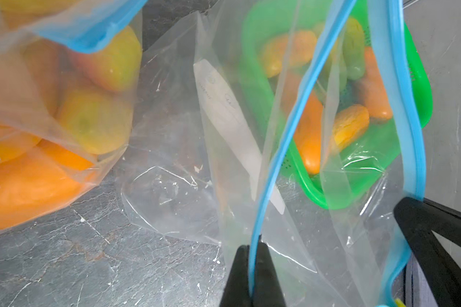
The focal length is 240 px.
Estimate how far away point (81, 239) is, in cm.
24.9
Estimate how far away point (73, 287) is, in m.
0.240
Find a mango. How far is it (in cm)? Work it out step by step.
Pixel: (94, 115)
Endpoints: (80, 145), (106, 91)
Span in the image = √((106 − 80)² + (145 − 91)²) = 60 px
Physical span ≈ 4.3 cm
Depth = focal length × physical span ÷ span in the image = 240 × 4.3 ÷ 60 = 17.2 cm
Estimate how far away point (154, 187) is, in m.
0.290
